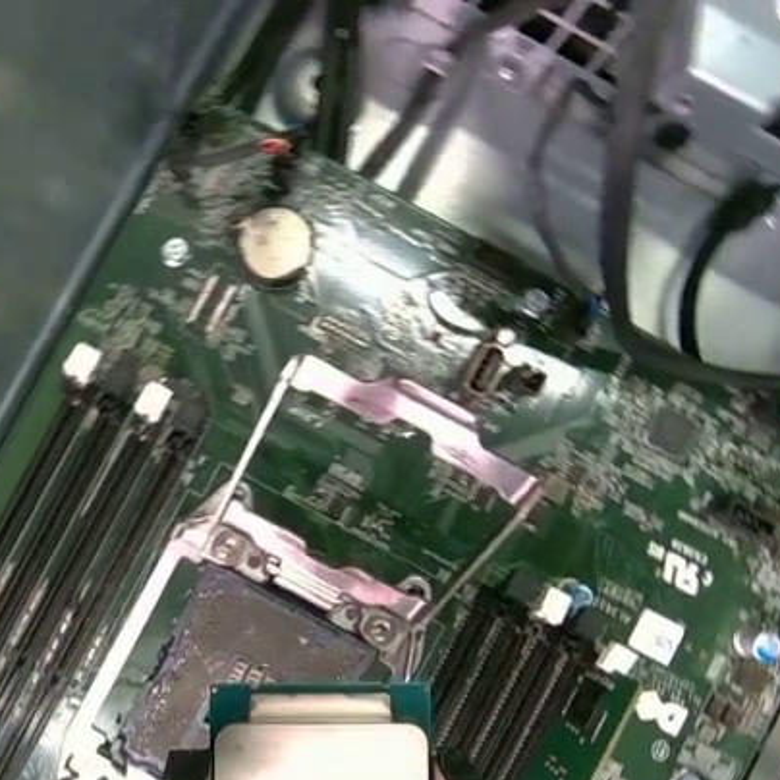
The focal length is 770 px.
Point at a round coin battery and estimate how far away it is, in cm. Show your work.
Pixel: (277, 244)
Edge pixels: (275, 207), (275, 286)
Size in pixels = 286 - 207 = 79 px
True size ≈ 2.1 cm
Distance from the camera = focal length · true size / size in pixels = 770 · 2.1 / 79 = 20.5 cm
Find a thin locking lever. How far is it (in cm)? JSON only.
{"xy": [501, 535], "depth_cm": 21.1}
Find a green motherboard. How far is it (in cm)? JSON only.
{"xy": [668, 501], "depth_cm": 21.4}
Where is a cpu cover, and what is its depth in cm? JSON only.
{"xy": [400, 402], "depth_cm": 21.2}
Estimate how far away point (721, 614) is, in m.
0.214
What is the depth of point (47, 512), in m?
0.203
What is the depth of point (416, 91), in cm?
23.0
